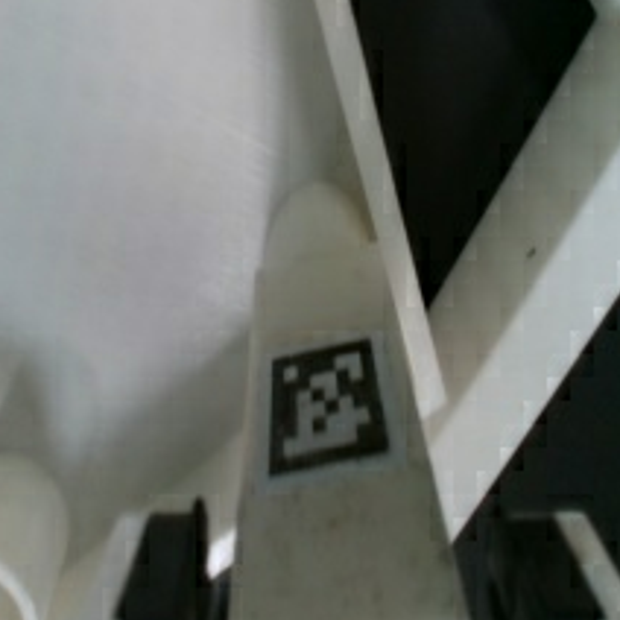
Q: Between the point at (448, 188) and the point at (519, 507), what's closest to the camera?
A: The point at (448, 188).
